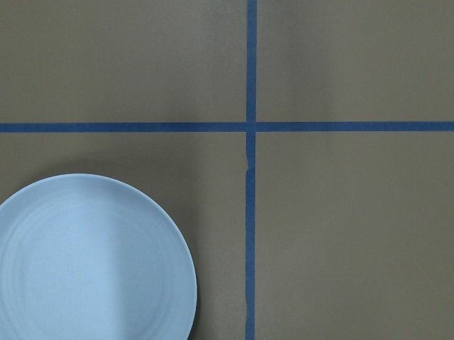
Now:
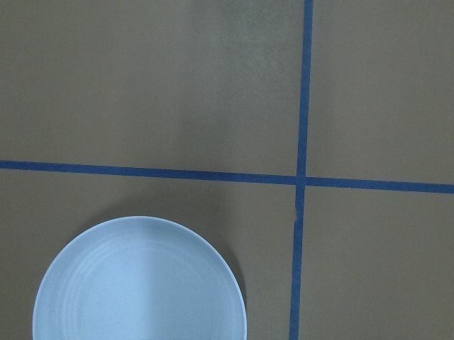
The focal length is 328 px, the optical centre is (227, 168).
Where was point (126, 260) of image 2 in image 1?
[68, 222]
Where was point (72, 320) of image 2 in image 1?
[14, 289]
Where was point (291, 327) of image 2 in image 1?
[248, 281]
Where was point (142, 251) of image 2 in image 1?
[85, 211]
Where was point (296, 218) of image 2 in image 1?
[248, 167]
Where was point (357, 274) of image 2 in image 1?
[313, 222]
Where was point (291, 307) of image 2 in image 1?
[247, 261]
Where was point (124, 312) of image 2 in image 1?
[70, 276]
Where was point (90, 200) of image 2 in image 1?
[25, 162]
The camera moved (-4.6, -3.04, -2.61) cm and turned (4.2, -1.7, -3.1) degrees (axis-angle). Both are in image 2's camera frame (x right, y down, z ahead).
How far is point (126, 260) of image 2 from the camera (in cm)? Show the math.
Same point in image 1: (68, 222)
Lens distortion: small
With the camera's turn undone = (68, 222) rotated by (-4.2, 1.7, 3.1) degrees = (74, 238)
Shift in x = 74 − 126 = -52 px
Pixels from centre = 74 − 227 = -153 px
Depth = (focal length × move right − pixels from centre × move ahead) / shift = (328 × (-4.6) − (-153) × (-2.61)) / (-52) = (-1508.8 − 399.33) / (-52) = -1908.13 / (-52) = 36.7 cm
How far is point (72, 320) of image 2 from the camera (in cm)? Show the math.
Same point in image 1: (14, 289)
Lens distortion: small
With the camera's turn undone = (14, 289) rotated by (-4.2, 1.7, 3.1) degrees = (15, 303)
Shift in x = 15 − 72 = -57 px
Pixels from centre = 15 − 227 = -212 px
Depth = (focal length × move right − pixels from centre × move ahead) / shift = (328 × (-4.6) − (-212) × (-2.61)) / (-57) = (-1508.8 − 553.32) / (-57) = -2062.12 / (-57) = 36.2 cm
